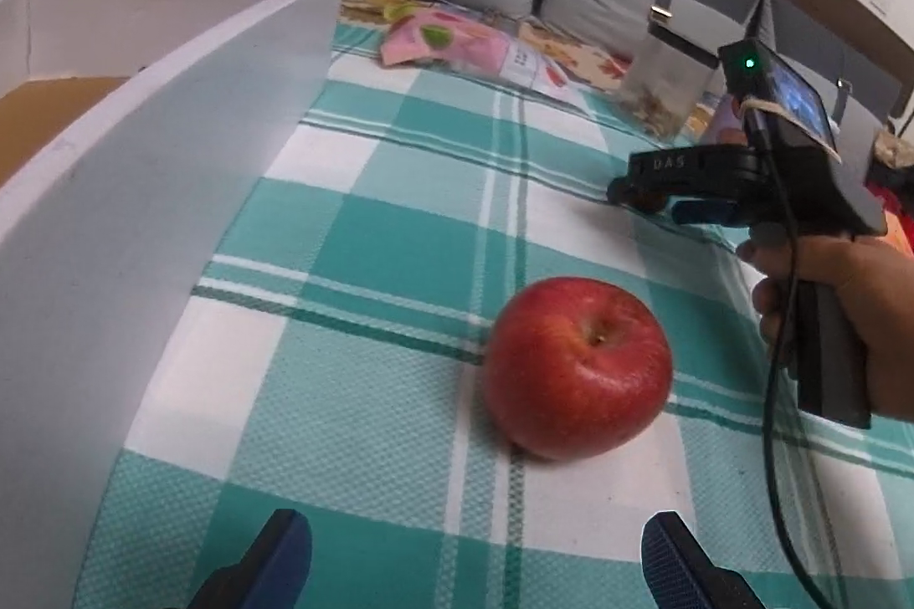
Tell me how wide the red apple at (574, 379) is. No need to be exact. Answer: Close to 0.06 meters.
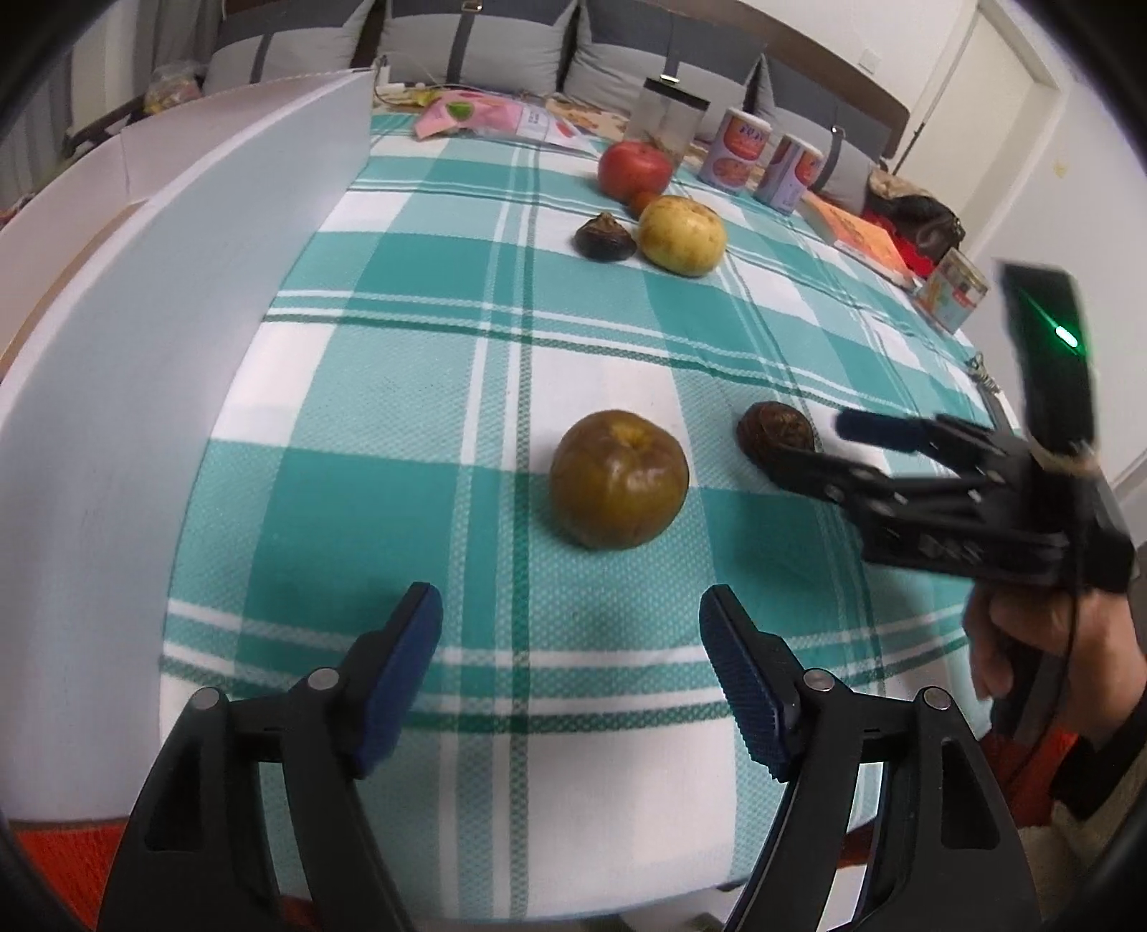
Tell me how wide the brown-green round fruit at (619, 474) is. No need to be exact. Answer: Close to 0.05 meters.
